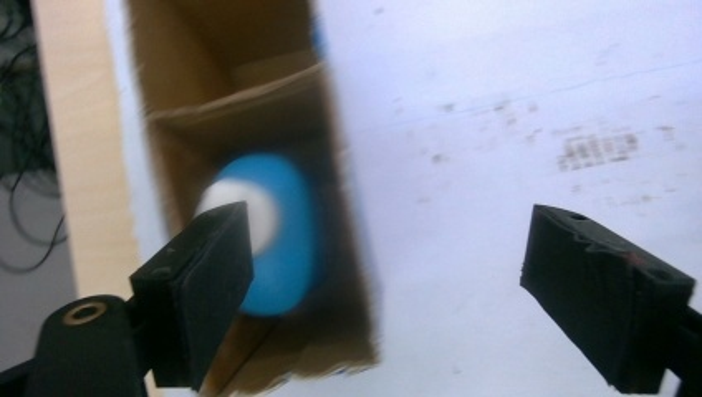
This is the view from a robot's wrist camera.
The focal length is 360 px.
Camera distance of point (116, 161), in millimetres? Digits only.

365

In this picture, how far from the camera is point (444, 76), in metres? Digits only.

0.349

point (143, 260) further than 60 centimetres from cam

No

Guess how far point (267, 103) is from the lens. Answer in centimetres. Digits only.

20.5

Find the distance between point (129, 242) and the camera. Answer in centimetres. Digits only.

36.1

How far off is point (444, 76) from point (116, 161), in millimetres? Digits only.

341

